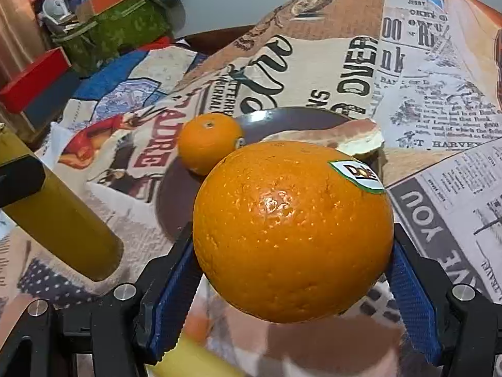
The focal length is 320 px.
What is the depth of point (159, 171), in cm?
30.3
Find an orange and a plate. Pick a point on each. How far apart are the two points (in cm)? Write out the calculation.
Orange: at (293, 229), depth ≈ 7.9 cm
Plate: at (300, 120), depth ≈ 32.1 cm
Difference across the image ≈ 5.1 cm
Depth difference = 32.1 - 7.9 = 24.2 cm
Straight-line distance = √(difference across the image² + depth difference²) = √(5.1² + 24.2²) = 24.7 cm
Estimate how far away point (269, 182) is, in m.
0.09
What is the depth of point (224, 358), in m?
0.17
